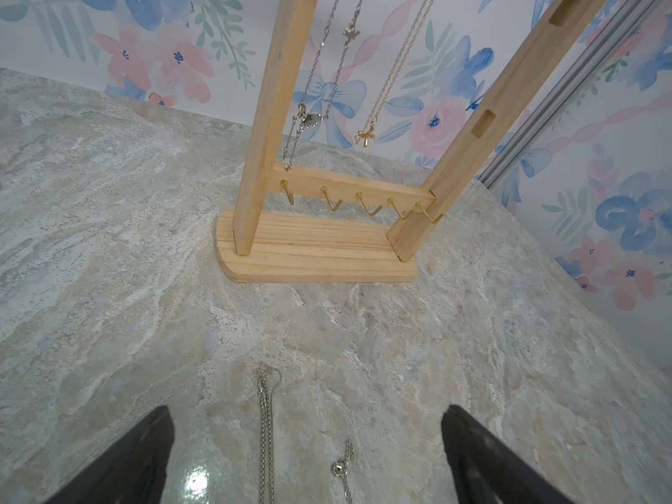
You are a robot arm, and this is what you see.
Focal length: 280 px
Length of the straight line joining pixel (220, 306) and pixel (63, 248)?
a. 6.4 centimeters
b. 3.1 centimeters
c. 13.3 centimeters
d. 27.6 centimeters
c
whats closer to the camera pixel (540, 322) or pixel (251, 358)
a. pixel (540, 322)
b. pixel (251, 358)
b
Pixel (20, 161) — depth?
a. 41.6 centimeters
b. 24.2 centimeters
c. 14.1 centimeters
b
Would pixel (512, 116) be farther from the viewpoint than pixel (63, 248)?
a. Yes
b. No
a
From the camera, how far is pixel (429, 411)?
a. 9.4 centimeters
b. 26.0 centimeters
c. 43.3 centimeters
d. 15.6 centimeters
b
